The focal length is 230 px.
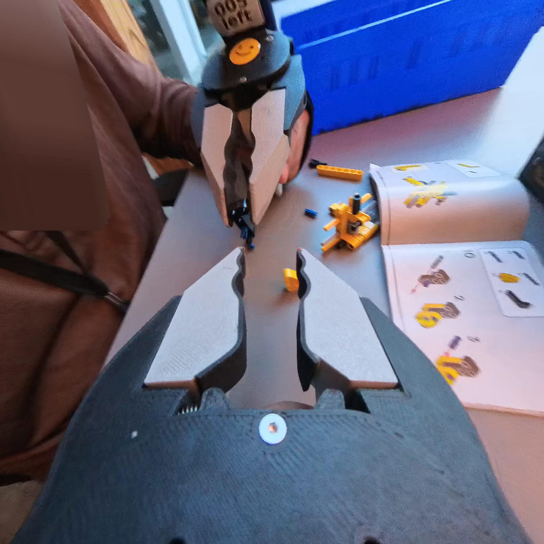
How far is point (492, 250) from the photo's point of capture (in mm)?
175

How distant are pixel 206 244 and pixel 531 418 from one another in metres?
0.275

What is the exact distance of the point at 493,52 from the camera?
0.885ft

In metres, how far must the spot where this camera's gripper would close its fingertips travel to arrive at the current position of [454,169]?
0.201

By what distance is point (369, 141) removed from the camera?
0.301 metres

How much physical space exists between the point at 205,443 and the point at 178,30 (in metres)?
5.068

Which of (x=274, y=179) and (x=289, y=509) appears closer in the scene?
(x=289, y=509)

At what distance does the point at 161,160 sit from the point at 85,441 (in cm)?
110.0

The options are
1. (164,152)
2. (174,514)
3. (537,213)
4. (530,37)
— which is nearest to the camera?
(174,514)

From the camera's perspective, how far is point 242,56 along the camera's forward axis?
0.594ft

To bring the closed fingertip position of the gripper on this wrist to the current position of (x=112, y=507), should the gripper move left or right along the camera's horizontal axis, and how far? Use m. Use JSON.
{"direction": "left", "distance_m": 0.027}

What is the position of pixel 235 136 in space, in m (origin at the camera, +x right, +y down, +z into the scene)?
(-0.028, -0.103, 0.173)

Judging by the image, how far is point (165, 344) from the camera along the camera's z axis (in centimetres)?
7.3

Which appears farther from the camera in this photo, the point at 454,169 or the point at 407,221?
the point at 454,169

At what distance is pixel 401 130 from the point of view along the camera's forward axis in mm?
299

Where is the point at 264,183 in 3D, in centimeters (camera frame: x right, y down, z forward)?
(-0.5, -6.0, 15.4)

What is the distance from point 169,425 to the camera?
50 mm

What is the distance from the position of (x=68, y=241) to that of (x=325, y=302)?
0.255 meters

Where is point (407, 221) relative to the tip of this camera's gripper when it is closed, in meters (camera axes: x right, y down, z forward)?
(0.116, -0.029, 0.041)

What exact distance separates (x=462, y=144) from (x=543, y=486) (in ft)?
0.982

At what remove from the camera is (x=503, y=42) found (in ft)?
0.859

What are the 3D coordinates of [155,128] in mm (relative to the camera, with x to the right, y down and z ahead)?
(-183, -227, 360)

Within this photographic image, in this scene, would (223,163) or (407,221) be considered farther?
(407,221)

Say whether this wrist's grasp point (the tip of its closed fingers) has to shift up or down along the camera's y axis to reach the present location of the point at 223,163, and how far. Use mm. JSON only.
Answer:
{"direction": "up", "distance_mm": 63}

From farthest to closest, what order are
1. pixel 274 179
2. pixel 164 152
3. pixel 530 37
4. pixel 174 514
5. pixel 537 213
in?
1. pixel 164 152
2. pixel 530 37
3. pixel 537 213
4. pixel 274 179
5. pixel 174 514

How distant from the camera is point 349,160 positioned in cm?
28.8

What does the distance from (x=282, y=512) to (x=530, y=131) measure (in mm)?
395
